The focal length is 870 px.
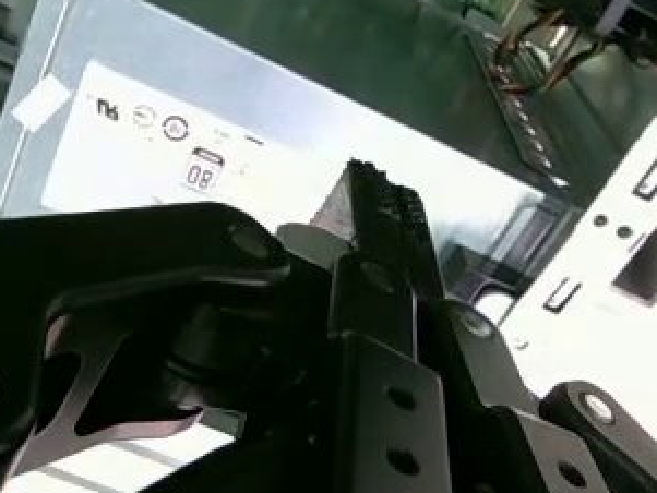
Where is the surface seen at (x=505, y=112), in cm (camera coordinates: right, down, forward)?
(5.3, -4.1, 26.5)

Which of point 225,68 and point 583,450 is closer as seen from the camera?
point 583,450

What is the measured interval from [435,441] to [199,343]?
36 millimetres

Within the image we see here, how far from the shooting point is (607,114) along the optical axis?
0.259 metres

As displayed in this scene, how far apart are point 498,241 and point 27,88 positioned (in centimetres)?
12.6

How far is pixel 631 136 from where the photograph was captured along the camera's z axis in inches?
8.15

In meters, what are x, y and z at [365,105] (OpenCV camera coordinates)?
(0.009, -0.034, 0.214)

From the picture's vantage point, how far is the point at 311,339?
11.2cm

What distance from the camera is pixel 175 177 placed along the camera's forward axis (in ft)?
0.730

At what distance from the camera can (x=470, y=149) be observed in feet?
0.734

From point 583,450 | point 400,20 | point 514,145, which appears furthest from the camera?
point 400,20

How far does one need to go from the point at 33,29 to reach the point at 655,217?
15.5 centimetres

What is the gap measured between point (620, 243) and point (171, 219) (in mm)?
137

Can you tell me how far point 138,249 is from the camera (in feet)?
0.339

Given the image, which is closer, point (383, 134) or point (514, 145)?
point (383, 134)

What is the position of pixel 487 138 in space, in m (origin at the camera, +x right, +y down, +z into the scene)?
(0.043, -0.029, 0.238)

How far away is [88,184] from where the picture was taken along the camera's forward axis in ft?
0.734

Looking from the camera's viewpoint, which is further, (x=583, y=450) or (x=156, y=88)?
(x=156, y=88)

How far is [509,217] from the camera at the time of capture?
22.6 centimetres

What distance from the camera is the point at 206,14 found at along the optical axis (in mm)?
214

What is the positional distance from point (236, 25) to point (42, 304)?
0.473 ft

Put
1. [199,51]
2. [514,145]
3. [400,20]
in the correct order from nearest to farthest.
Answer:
1. [199,51]
2. [514,145]
3. [400,20]
